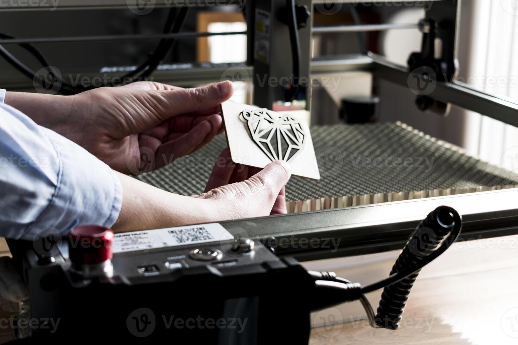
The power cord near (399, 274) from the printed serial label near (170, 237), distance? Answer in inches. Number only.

7.1

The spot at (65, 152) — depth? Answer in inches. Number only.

26.7

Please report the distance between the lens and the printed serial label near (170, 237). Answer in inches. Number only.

26.9

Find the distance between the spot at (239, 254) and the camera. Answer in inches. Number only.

25.8

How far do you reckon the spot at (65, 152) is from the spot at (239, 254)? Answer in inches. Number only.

6.3

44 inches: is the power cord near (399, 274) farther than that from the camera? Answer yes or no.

no

